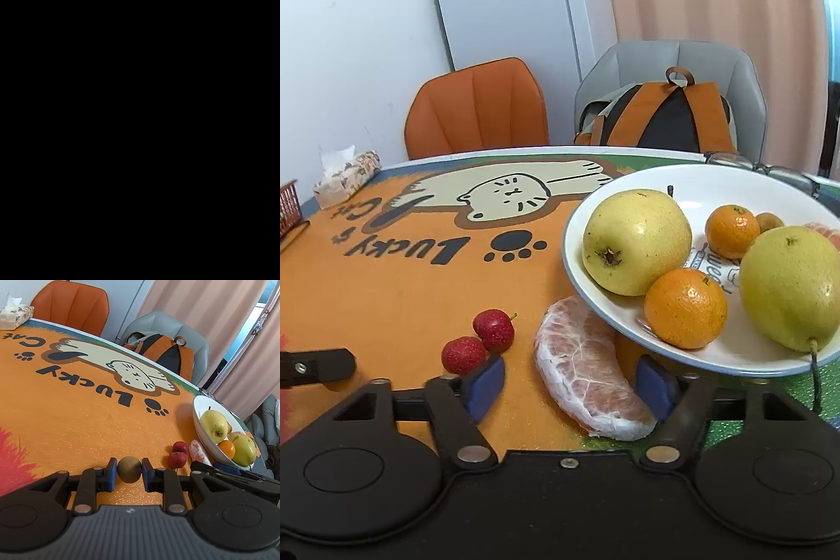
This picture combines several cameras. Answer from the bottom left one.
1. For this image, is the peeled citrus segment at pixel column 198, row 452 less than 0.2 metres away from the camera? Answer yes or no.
No.
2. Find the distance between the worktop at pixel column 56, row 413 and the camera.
0.193 metres.
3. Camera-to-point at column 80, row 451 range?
0.176 metres.
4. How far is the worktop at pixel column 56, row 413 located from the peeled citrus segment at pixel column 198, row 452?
0.222 metres.
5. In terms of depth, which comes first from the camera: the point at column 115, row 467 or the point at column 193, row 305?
The point at column 115, row 467.
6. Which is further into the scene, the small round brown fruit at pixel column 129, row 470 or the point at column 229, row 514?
The small round brown fruit at pixel column 129, row 470.
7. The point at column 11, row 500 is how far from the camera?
0.049 metres.
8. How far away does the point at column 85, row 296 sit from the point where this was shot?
0.711 metres.
